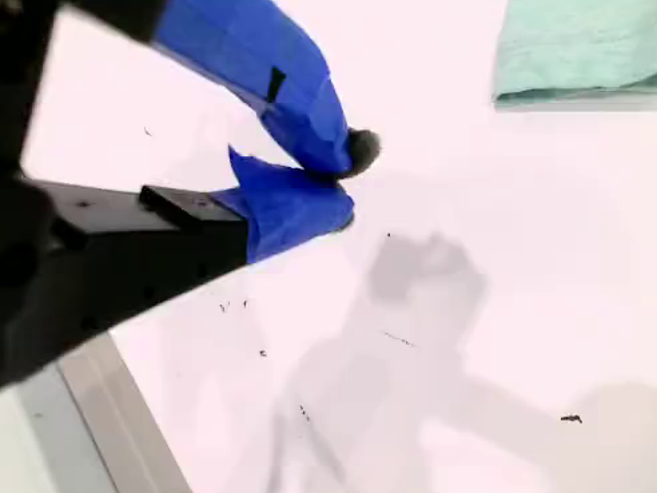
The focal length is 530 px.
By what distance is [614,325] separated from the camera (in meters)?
0.119

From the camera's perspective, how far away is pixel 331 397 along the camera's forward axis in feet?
0.556

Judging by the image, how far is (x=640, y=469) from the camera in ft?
0.372

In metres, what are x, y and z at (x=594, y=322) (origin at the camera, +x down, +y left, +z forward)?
(0.018, -0.064, 0.122)

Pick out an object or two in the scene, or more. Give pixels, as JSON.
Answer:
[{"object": "table", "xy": [536, 311]}]

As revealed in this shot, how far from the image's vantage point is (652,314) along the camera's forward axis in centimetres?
11.4

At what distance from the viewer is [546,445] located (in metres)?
0.128

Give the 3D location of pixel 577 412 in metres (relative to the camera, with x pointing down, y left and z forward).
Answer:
(0.040, -0.060, 0.124)

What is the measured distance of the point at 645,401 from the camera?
113 millimetres

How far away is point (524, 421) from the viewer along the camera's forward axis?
132 millimetres

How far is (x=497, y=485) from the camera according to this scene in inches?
5.30
